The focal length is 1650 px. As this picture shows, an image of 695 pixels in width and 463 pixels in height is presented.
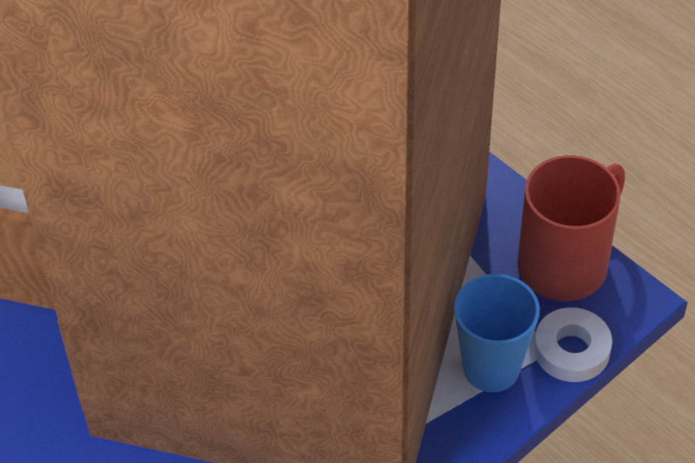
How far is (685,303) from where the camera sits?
156.4 cm

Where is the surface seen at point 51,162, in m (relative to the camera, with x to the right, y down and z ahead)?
(-0.210, -0.049, 1.172)

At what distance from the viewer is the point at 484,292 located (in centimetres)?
147.8

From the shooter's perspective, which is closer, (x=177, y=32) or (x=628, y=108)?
(x=177, y=32)

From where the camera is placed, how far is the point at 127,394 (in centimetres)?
140.7

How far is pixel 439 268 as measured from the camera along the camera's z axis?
53.20 inches

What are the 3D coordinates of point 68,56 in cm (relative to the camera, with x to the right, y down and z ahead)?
(-18.1, -11.4, 107.5)

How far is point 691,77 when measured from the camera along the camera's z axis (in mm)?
2554

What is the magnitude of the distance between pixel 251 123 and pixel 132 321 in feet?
0.959

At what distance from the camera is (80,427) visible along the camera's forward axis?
1.491 metres

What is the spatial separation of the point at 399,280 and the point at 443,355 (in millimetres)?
362

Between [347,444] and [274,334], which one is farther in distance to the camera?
[347,444]

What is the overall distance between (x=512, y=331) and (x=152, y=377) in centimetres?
34.0

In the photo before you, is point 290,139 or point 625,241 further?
point 625,241

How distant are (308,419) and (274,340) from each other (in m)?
0.110

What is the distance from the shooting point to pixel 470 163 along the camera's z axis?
4.715 ft

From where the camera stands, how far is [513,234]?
5.304 ft
